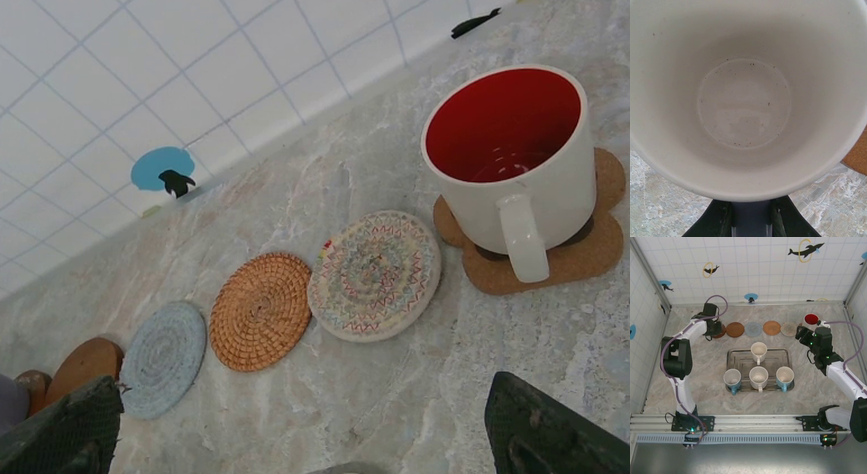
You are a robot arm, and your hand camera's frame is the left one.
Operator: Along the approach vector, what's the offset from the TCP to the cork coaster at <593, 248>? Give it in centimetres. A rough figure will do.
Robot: approx. 16 centimetres
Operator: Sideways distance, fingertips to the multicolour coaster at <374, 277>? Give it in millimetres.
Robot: right: 55 millimetres
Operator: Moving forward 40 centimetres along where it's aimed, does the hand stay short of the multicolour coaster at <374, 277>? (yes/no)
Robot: no
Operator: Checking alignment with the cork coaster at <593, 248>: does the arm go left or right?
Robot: right
